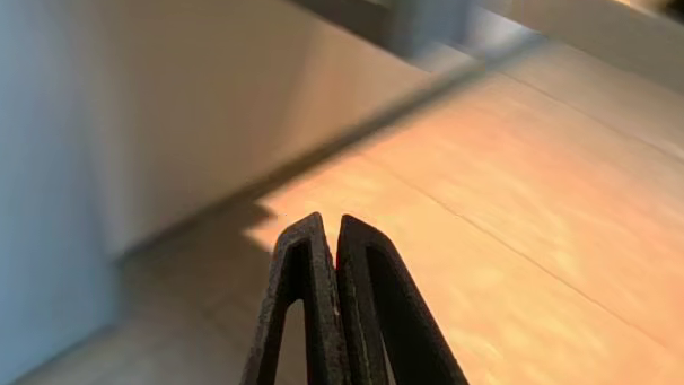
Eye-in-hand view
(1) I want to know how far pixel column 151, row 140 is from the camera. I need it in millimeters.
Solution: 1234 mm
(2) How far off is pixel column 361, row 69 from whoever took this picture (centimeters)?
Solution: 160.8 cm
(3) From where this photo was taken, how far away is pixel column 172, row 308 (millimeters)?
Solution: 1353 mm
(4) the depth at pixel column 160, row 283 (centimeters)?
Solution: 139.7 cm
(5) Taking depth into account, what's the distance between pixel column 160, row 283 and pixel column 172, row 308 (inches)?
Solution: 2.7 in
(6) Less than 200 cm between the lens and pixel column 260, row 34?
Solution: Yes
